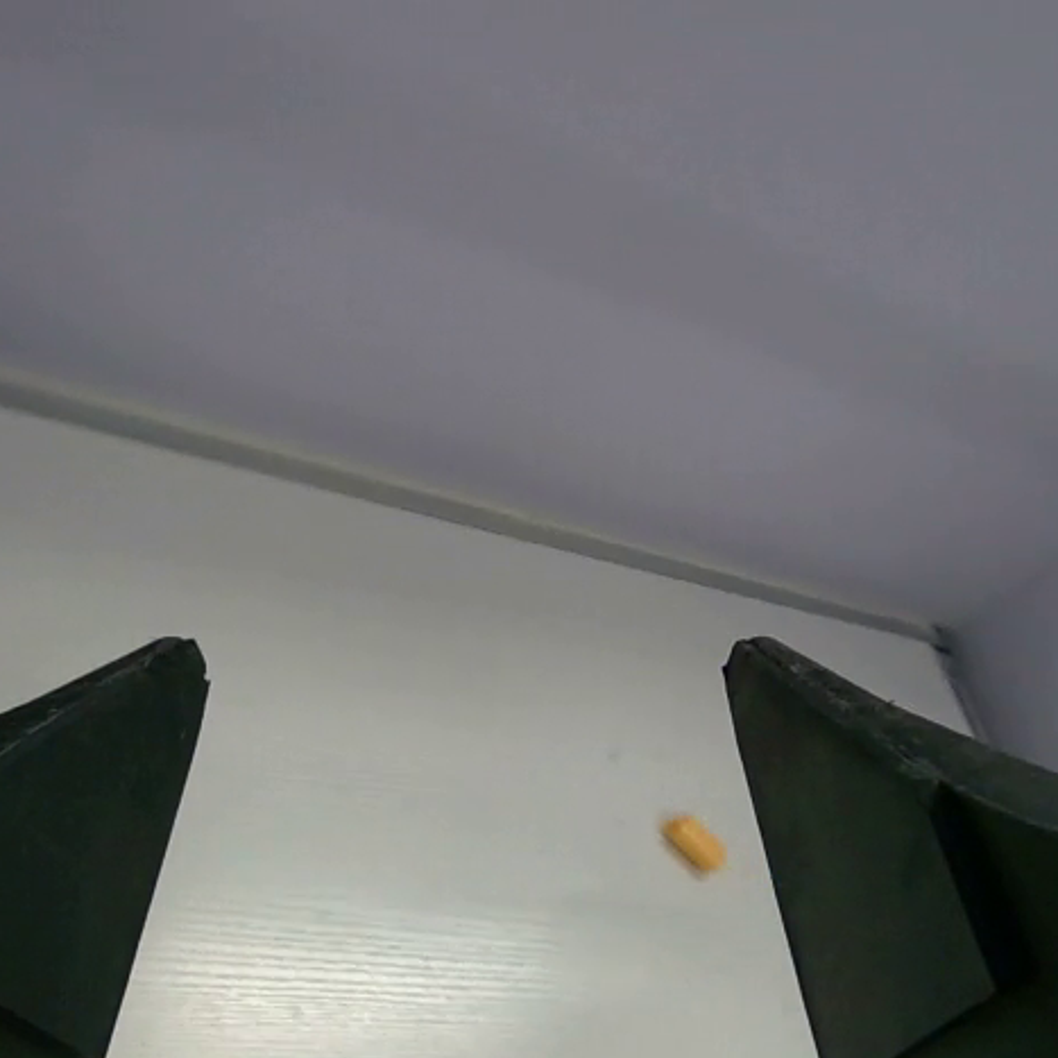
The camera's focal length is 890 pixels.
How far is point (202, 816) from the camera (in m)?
0.486
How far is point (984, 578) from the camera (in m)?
0.937
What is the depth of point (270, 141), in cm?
51.9
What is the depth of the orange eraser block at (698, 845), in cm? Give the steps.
True size ~ 4.7 cm
Endpoints: (670, 817), (720, 867)
Size in pixels = sqrt((720 - 670)**2 + (867 - 817)**2) = 71 px
Depth = focal length * true size / size in pixels = 890 * 4.7 / 71 = 58.9 cm
